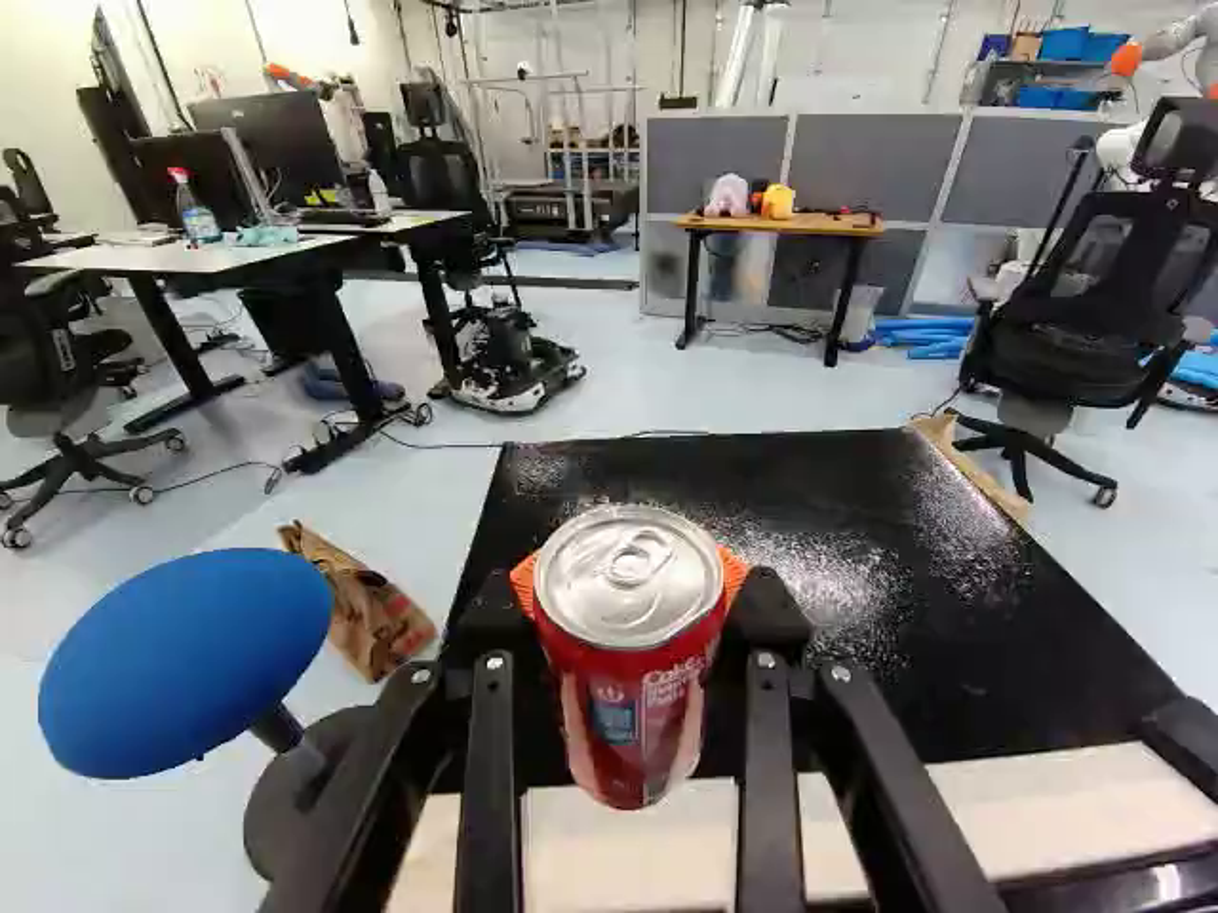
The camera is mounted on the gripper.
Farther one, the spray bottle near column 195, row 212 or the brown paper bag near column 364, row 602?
The spray bottle

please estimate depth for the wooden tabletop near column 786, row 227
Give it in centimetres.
227.0 cm

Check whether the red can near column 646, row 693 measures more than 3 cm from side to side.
Yes

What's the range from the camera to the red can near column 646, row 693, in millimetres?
131 mm

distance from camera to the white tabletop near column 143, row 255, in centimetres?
152.2 cm

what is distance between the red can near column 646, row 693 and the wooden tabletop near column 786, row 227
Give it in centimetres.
263.1 cm

